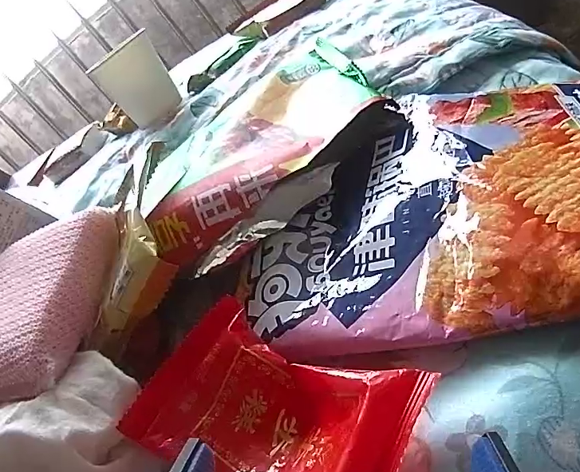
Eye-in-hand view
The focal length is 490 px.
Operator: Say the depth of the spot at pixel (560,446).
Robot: ~11.3cm
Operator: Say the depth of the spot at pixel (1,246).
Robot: ~27.1cm
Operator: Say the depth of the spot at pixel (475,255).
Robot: ~15.3cm
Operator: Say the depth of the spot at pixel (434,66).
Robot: ~26.6cm
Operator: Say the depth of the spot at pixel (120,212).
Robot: ~24.3cm
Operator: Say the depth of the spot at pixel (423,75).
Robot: ~26.8cm
